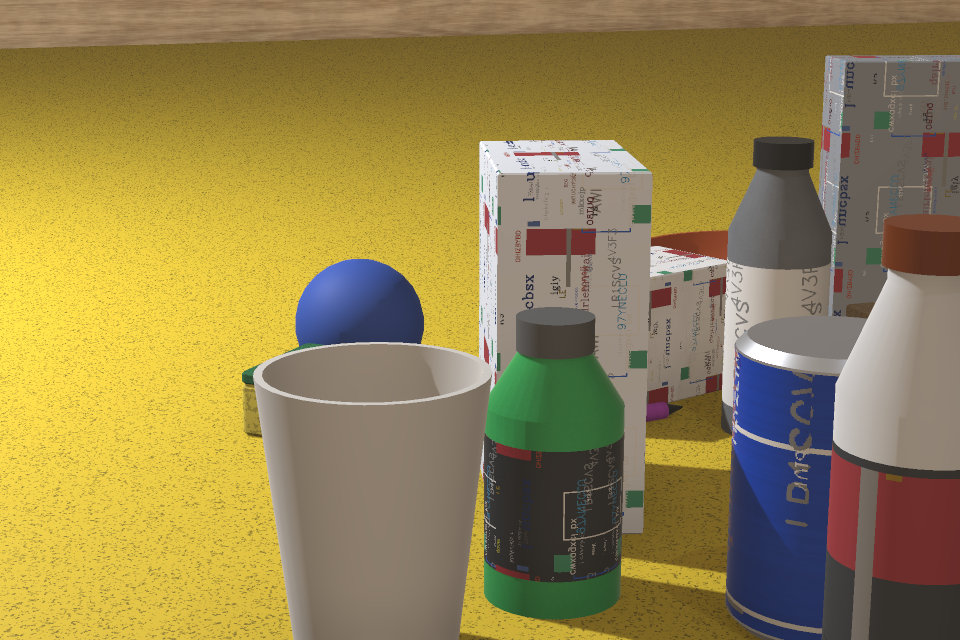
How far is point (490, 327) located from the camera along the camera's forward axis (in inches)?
28.66

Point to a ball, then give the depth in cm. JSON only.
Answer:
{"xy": [359, 306], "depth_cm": 90.5}

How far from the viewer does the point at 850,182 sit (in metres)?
0.954

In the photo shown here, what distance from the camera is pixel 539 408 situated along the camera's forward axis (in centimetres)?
61.7

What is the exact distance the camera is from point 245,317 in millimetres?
1108

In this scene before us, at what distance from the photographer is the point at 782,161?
0.823 m

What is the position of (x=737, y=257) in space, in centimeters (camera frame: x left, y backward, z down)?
(-12.9, -83.7, -3.1)

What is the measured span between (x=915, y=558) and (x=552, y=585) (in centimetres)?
17.1

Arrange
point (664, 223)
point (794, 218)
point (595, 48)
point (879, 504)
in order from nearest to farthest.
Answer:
point (879, 504) < point (794, 218) < point (664, 223) < point (595, 48)

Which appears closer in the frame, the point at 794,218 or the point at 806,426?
the point at 806,426

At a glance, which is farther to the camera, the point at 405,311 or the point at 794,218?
the point at 405,311

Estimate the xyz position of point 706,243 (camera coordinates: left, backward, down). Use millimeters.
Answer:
(-157, -1162, -53)

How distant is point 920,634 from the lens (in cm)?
50.0

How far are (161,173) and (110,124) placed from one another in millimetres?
442

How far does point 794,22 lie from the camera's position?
13.500 feet

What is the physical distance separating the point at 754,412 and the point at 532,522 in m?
0.093

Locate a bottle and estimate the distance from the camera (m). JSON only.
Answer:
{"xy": [553, 473], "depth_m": 0.619}

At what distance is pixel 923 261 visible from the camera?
0.487 metres

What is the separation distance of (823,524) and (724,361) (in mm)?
277
